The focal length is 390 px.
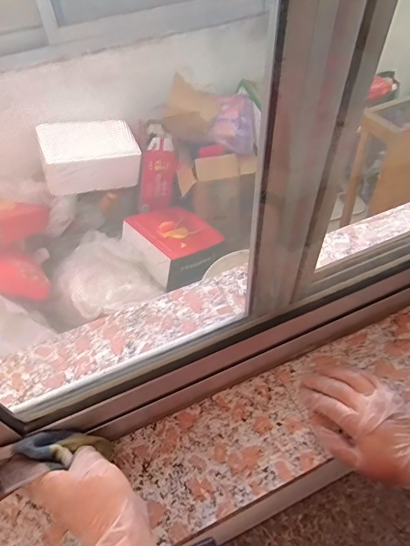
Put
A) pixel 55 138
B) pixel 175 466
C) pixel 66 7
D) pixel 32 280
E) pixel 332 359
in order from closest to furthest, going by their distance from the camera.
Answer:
pixel 175 466
pixel 332 359
pixel 32 280
pixel 55 138
pixel 66 7

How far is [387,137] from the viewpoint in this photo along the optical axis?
1.121 metres

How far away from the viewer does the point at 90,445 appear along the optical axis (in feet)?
1.289

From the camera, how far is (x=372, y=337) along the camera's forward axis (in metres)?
0.525

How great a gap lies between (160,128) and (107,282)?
2.070 feet

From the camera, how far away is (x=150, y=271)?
1349mm

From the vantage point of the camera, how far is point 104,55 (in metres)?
1.327

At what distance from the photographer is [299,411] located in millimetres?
466

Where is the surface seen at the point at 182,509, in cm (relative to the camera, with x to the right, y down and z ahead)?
(-2.3, 24.6, 41.0)

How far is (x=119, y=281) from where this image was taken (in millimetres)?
1281

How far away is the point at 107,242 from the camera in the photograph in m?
1.313

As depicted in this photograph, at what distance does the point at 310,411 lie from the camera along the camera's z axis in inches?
18.25

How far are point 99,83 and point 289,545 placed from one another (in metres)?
1.524

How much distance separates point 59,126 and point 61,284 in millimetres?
530

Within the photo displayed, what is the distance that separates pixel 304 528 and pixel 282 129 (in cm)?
103.0

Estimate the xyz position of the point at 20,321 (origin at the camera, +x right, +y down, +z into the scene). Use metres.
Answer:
(-0.494, 0.131, 1.059)

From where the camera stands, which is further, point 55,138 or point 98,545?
point 55,138

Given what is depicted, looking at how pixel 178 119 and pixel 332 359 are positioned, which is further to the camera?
pixel 178 119

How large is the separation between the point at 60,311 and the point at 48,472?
3.188 feet

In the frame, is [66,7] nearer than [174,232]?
No

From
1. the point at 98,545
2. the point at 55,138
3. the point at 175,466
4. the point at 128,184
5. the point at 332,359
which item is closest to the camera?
the point at 98,545

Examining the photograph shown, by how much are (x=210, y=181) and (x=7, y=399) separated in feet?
3.272

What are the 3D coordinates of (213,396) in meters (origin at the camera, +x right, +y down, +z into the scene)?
(0.010, 0.150, 0.480)
